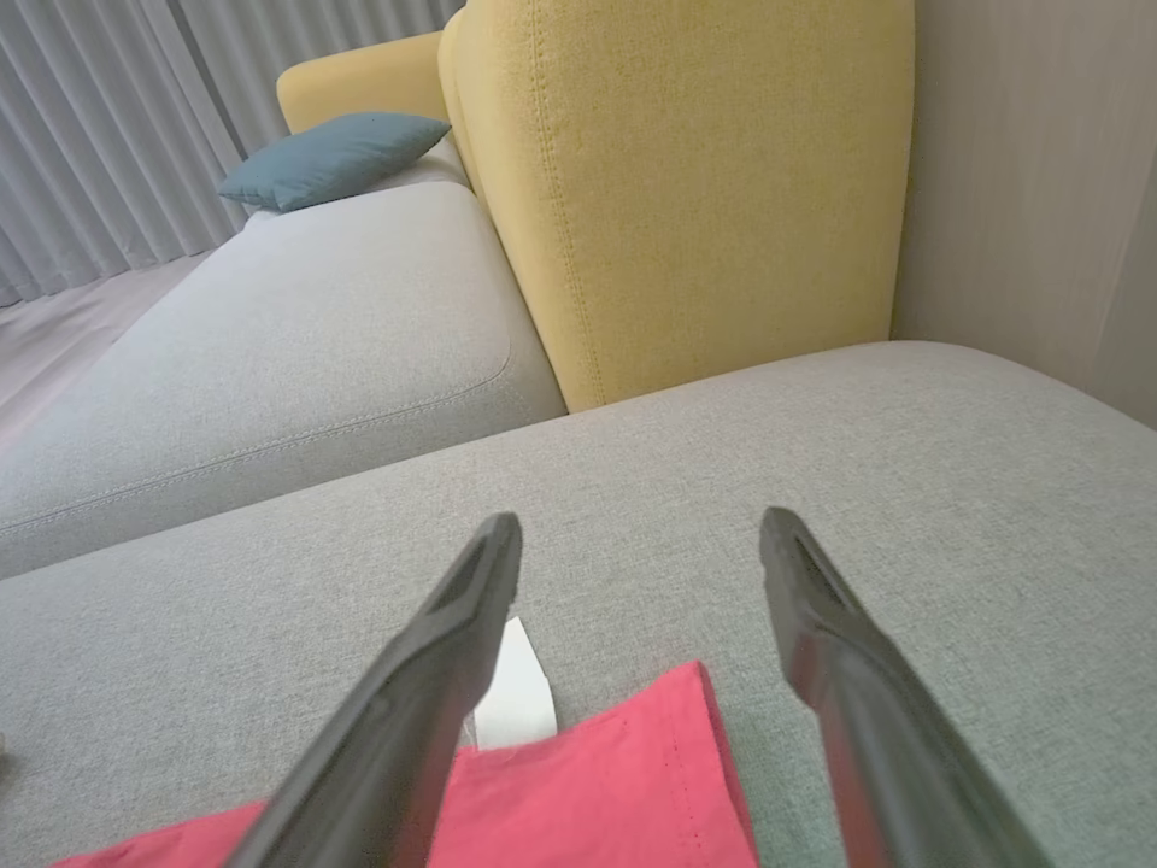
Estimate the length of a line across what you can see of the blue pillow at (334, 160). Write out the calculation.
Real size ≈ 54.3 cm
Edges: (236, 200), (436, 119)
Size in the image = √((436 - 236)² + (200 - 119)²) = 216 px
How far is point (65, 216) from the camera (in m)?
2.832
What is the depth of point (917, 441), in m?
0.304
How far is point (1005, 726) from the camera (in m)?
0.182
